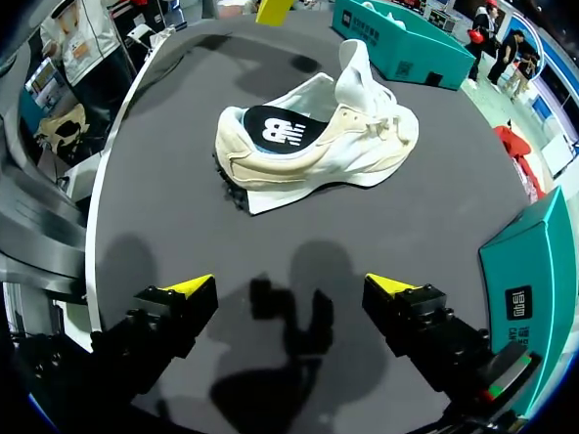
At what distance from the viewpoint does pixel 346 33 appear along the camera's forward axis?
41.2 centimetres

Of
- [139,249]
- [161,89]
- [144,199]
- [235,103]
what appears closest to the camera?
[139,249]

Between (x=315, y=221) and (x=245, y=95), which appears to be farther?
(x=245, y=95)

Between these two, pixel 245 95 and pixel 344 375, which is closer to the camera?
pixel 344 375

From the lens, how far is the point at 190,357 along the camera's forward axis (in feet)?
0.622

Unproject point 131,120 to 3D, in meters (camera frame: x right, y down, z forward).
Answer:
(-0.347, -0.203, 0.318)

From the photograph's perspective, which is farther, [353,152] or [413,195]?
[413,195]

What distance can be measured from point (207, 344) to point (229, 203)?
7.06 inches

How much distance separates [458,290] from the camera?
213 millimetres

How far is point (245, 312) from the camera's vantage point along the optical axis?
0.698 ft

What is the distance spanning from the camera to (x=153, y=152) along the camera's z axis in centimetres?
28.5

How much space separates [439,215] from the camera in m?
0.251

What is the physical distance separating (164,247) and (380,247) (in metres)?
0.276

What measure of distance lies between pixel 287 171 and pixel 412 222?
0.187 metres

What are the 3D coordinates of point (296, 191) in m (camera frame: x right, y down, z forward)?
(0.008, -0.030, 0.240)

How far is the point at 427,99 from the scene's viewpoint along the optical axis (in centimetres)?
34.5

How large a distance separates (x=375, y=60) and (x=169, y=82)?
0.501 meters

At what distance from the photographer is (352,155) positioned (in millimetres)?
201

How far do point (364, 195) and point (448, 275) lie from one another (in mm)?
174

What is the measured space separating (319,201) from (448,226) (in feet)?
0.675

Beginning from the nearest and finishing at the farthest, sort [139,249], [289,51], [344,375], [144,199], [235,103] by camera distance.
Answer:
[344,375] < [139,249] < [144,199] < [235,103] < [289,51]

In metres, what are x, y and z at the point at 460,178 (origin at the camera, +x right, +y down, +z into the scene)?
(0.307, -0.063, 0.274)

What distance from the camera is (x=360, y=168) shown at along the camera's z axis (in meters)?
0.226
